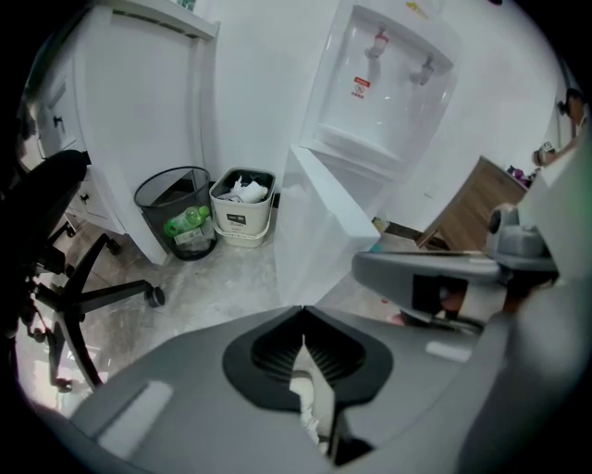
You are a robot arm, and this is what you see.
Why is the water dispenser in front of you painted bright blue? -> It isn't blue; the water dispenser is white.
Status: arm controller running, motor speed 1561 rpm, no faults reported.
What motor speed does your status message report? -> 1561 rpm
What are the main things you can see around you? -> Water dispenser, two bins, office chair, white cabinet
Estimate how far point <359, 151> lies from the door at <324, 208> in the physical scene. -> 220 millimetres
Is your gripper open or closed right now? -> It looks closed, or nearly so
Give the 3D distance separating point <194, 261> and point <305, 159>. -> 493 millimetres
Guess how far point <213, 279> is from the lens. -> 411 millimetres
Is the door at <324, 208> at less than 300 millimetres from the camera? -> yes
